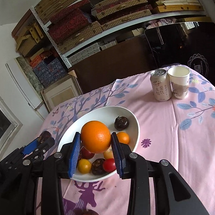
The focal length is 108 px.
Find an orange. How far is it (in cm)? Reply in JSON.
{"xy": [96, 136], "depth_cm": 11.6}
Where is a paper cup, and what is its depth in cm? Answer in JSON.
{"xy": [180, 83], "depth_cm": 22.3}
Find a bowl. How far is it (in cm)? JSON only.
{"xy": [135, 127], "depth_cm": 25.2}
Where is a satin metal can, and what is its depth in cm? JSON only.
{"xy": [160, 87], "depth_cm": 27.0}
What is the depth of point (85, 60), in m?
1.084
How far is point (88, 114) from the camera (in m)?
0.400
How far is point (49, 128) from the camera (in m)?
0.531
